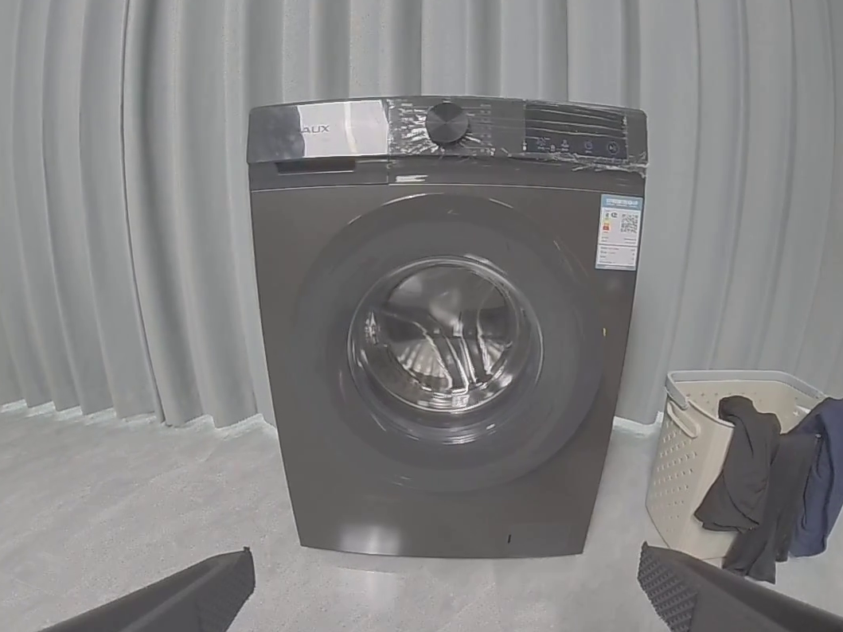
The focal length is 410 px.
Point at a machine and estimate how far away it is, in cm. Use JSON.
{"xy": [450, 251], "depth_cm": 56.5}
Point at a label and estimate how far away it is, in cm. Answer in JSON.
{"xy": [621, 217], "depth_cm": 56.1}
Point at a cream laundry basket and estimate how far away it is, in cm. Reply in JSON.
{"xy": [695, 438], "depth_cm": 71.0}
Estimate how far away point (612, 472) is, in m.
1.079
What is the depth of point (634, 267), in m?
0.585
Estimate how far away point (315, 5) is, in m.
0.864
